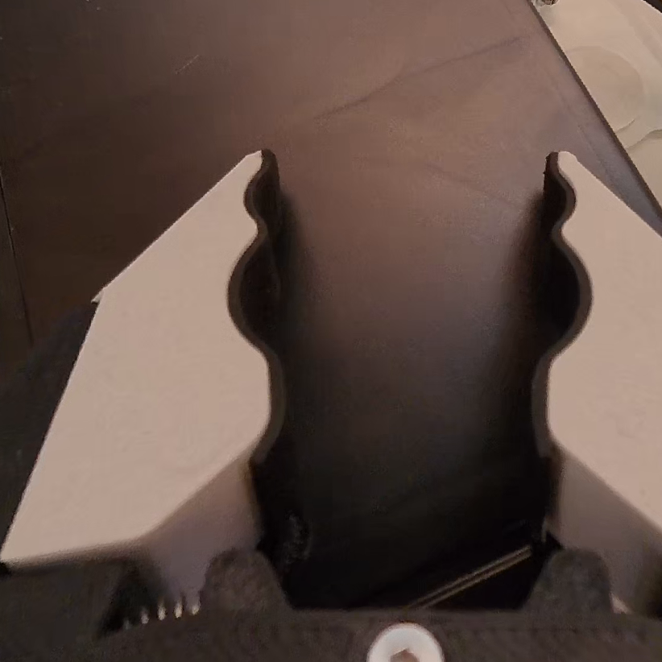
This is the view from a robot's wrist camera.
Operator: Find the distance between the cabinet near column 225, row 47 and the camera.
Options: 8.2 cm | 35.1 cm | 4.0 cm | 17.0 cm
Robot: 17.0 cm
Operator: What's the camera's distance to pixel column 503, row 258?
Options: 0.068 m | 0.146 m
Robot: 0.146 m
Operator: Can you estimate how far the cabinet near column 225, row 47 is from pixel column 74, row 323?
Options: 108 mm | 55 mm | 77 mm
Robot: 108 mm
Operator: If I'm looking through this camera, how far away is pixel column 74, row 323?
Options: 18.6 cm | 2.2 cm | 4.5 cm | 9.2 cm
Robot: 9.2 cm
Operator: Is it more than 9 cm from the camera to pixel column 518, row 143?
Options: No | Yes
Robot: Yes
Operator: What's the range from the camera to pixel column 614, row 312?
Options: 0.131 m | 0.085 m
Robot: 0.085 m
